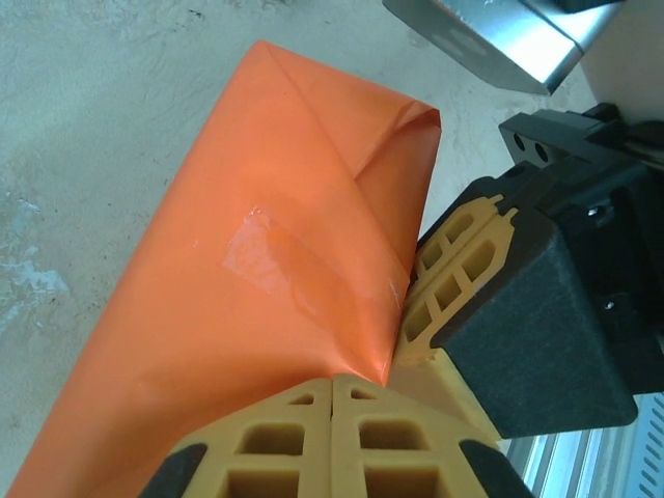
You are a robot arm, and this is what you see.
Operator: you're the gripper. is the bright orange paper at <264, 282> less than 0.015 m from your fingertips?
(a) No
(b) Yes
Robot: (a) No
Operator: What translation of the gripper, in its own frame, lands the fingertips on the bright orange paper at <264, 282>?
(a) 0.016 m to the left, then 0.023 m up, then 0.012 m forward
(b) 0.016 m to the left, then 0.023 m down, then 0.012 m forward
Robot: (a) 0.016 m to the left, then 0.023 m up, then 0.012 m forward
